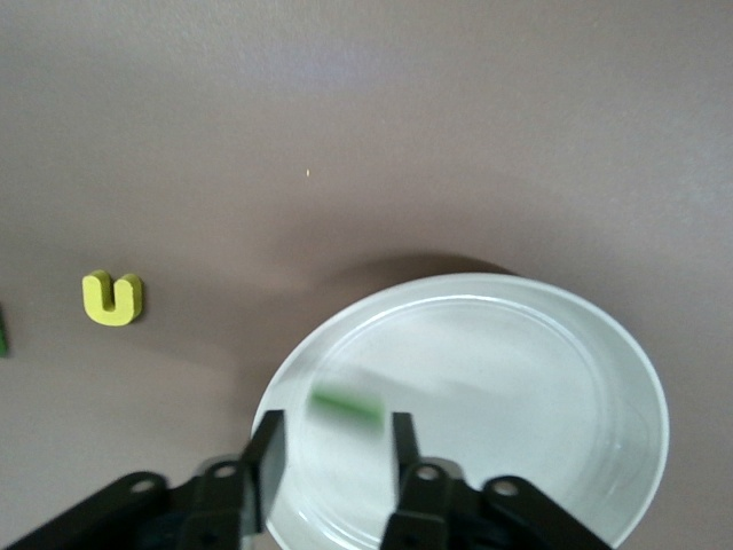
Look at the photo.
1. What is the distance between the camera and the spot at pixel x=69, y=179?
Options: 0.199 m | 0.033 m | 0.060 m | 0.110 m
0.199 m
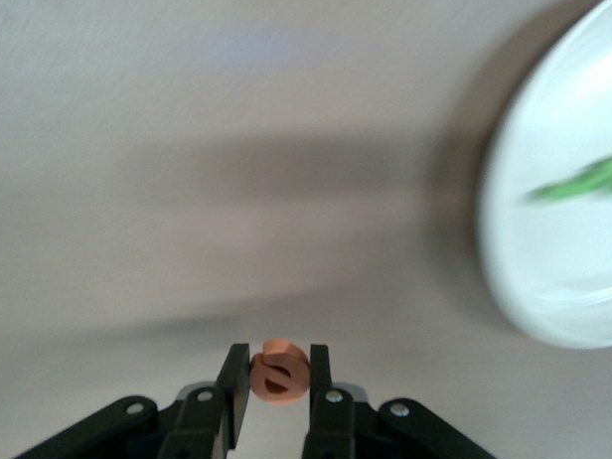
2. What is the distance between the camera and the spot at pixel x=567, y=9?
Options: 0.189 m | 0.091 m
0.189 m
